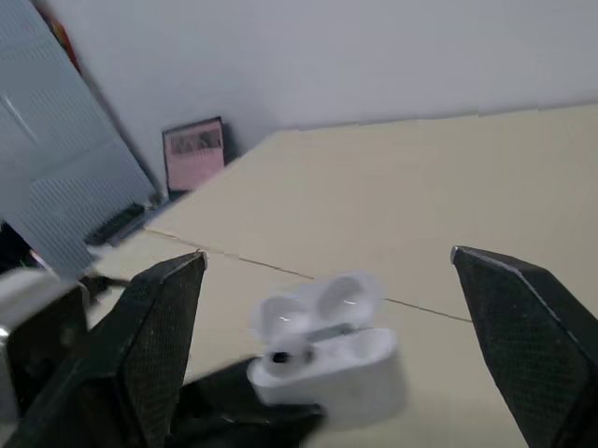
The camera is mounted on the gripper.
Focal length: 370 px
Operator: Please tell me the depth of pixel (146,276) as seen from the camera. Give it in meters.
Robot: 0.079 m
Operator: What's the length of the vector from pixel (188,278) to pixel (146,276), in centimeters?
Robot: 1.3 cm
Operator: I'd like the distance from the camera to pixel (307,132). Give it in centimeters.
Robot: 83.7 cm
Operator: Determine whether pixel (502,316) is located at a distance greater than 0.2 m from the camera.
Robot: No
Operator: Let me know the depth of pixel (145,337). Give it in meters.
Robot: 0.065 m
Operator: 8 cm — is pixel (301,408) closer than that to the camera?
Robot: No
